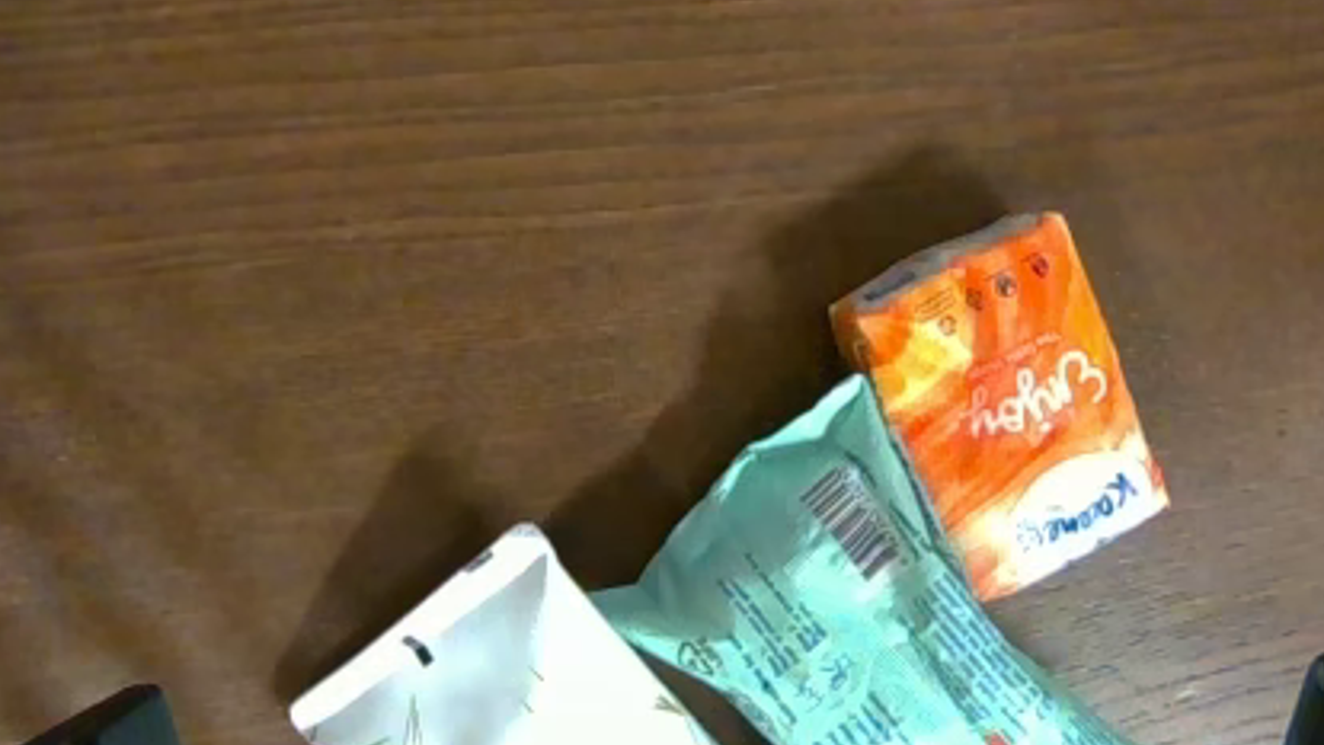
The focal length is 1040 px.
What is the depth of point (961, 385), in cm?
22.1
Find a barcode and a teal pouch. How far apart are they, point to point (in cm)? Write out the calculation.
Barcode: pixel (842, 503), depth ≈ 22.0 cm
Teal pouch: pixel (797, 596), depth ≈ 21.5 cm
Difference in the image plane ≈ 2.1 cm
Depth difference = 22.0 - 21.5 = 0.5 cm
Distance = √(difference in the image plane² + depth difference²) = √(2.1² + 0.5²) = 2.2 cm
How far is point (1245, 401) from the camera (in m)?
0.261
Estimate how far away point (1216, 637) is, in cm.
26.9
